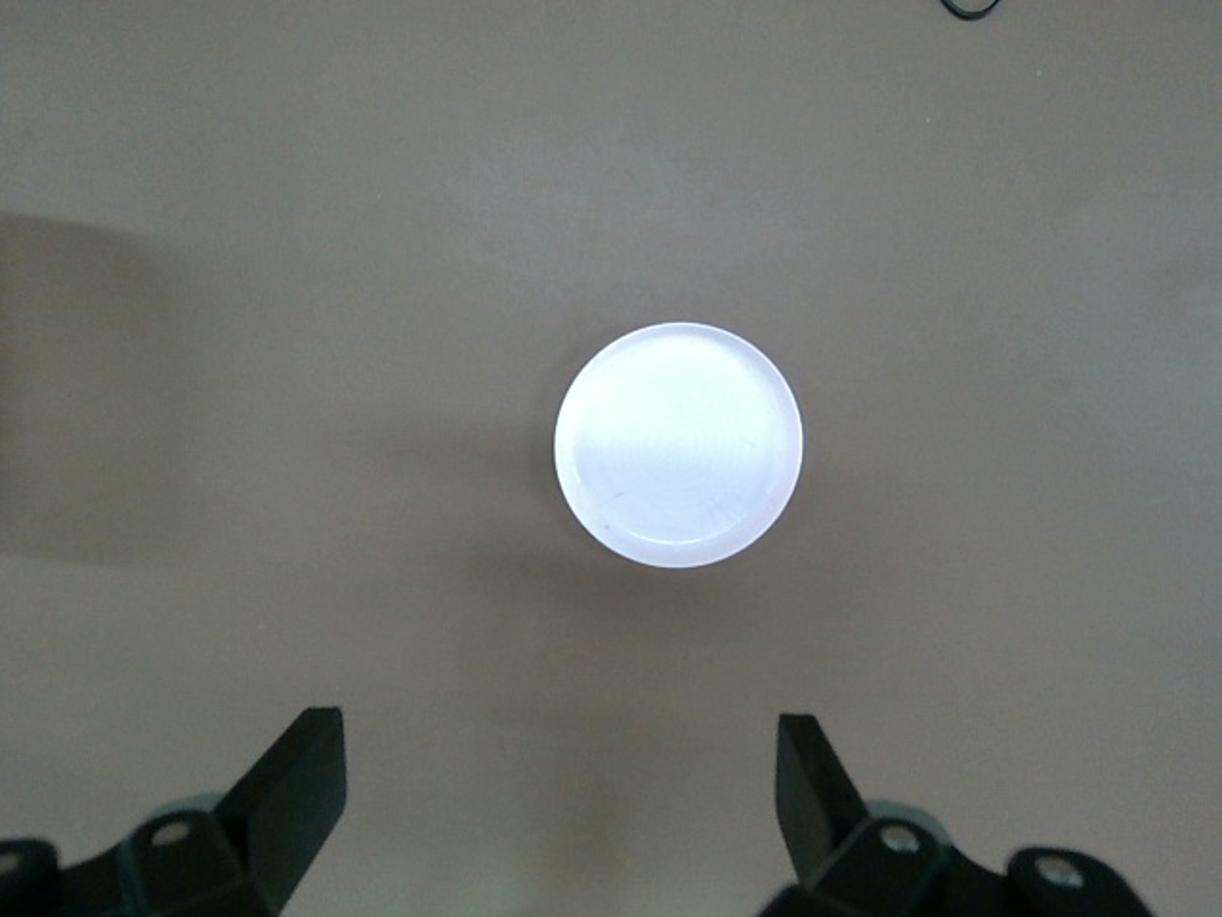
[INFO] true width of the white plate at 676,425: 18.4 centimeters.
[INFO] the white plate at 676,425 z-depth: 55.9 centimeters.
